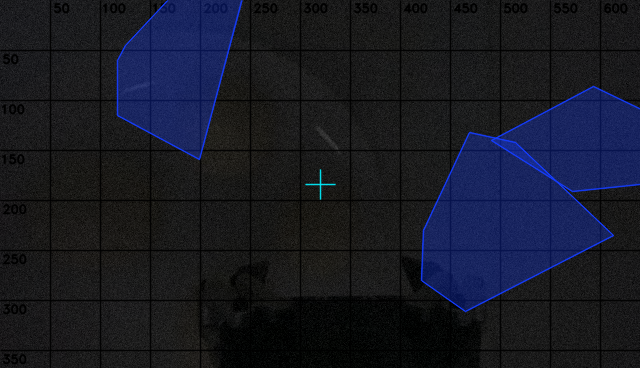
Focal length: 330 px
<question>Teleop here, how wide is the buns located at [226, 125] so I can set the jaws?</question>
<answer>~8 centimeters</answer>
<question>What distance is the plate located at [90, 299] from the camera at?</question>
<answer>~24 centimeters</answer>
